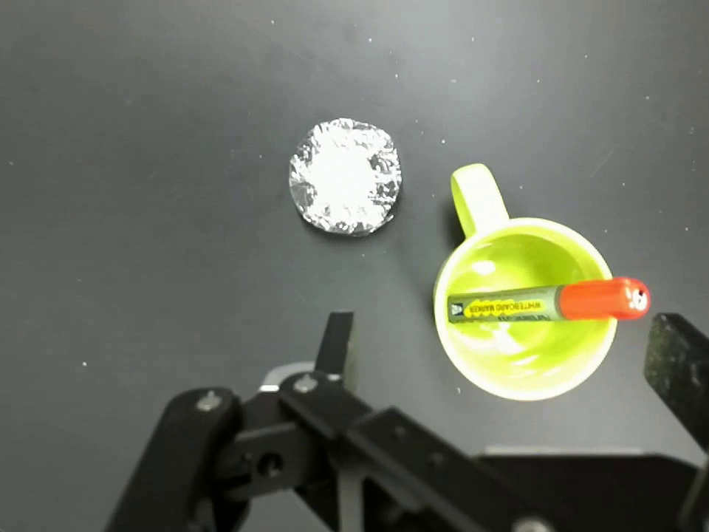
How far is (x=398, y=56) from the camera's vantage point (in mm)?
354

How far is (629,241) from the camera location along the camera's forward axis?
0.335 meters

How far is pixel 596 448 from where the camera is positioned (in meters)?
0.338

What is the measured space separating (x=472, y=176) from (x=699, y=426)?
0.173 meters

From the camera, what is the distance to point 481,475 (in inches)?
3.07

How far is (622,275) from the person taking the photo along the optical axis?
336 mm

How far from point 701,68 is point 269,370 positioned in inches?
13.43

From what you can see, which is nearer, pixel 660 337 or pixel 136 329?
pixel 660 337

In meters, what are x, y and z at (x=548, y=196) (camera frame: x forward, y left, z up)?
(0.342, -0.126, 0.045)

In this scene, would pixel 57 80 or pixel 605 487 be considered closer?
pixel 605 487

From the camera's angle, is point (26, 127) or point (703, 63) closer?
point (703, 63)

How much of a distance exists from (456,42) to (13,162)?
0.306 meters

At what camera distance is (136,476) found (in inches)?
3.62

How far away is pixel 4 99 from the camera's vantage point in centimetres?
38.8

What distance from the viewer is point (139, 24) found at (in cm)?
37.5

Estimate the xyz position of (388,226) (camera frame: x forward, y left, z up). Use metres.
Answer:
(0.355, -0.022, 0.026)

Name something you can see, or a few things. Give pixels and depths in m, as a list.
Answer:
- marker [504, 304]: 0.279 m

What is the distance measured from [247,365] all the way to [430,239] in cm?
14.7
